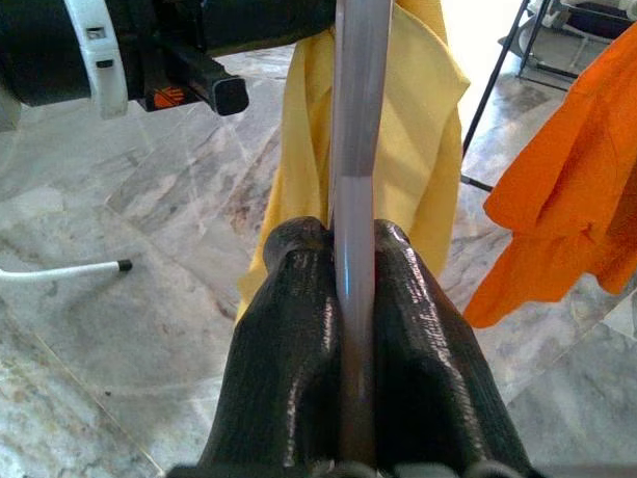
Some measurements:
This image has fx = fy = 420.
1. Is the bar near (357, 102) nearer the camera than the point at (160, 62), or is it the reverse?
the bar near (357, 102)
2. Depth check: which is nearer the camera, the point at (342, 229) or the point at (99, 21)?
the point at (342, 229)
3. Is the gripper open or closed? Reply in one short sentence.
The gripper looks closed, with its two black fingers together.
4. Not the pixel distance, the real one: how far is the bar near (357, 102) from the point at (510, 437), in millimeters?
56 mm
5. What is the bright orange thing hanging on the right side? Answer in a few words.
A piece of cloth
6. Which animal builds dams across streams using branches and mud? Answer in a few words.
The beaver
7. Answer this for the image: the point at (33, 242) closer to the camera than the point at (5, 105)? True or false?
false
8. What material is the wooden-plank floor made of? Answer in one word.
Marble
